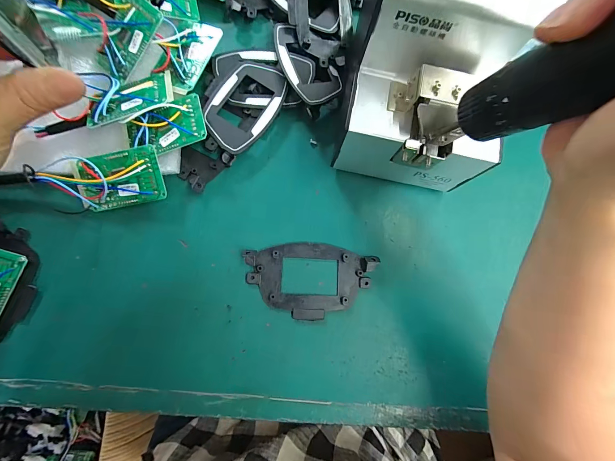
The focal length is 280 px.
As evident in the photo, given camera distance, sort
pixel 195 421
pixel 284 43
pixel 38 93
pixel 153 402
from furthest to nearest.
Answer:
pixel 195 421, pixel 284 43, pixel 153 402, pixel 38 93

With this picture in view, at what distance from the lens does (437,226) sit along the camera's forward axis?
0.291 m

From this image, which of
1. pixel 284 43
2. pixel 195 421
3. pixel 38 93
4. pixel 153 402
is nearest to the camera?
pixel 38 93

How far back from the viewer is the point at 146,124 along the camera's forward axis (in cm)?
26.1

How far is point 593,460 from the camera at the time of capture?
15.8cm

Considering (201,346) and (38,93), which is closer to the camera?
(38,93)

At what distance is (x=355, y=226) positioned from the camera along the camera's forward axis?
0.288 m

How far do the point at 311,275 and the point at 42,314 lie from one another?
0.793ft

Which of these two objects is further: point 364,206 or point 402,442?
point 402,442

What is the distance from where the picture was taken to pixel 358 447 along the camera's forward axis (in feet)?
1.076

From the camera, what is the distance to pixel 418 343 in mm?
271

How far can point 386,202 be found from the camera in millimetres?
291

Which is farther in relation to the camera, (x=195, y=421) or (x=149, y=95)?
(x=195, y=421)

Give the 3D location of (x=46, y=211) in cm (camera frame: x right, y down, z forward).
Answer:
(-23.9, -1.8, 25.7)

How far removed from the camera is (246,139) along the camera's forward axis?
0.280m

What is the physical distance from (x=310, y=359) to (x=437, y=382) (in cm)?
12.2

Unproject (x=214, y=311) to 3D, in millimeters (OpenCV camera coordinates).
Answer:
(-86, 75, 262)

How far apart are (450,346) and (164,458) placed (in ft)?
1.077

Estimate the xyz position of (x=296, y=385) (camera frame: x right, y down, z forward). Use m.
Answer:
(-0.010, 0.139, 0.252)

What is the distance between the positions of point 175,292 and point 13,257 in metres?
0.140

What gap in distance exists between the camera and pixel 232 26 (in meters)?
0.317

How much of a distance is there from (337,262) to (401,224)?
79mm

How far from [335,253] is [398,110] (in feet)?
0.449
